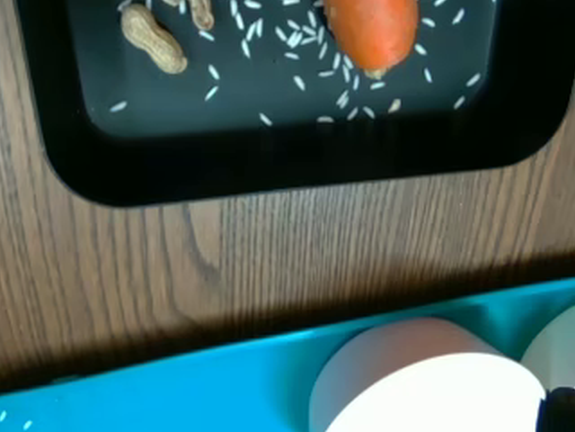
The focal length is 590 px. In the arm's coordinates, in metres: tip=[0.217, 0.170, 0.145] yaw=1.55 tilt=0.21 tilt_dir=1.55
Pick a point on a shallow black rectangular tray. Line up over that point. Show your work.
Shallow black rectangular tray: at (169, 155)
Where the gripper would land: (178, 123)
Error right in the picture ≈ -0.004 m
Error up in the picture ≈ -0.011 m
Picture right, in the arm's axes = (cos(yaw), sin(yaw)) = (cos(1.55), sin(1.55)) = (0.021, 1.000)
Picture up, in the arm's axes = (-sin(yaw), cos(yaw)) = (-1.000, 0.021)
Move = error right × picture right + error up × picture up = -0.004 × (0.021, 1.000) + (-0.011) × (-1.000, 0.021) = (0.011, -0.004) m
Goal = tip + move = (0.217, 0.170) + (0.011, -0.004) = (0.228, 0.166) m
Distance to move = √(0.011² + (-0.004)²) = 0.012 m
Lined up before the move (within 0.02 m)? 0.012 < 0.02, so yes
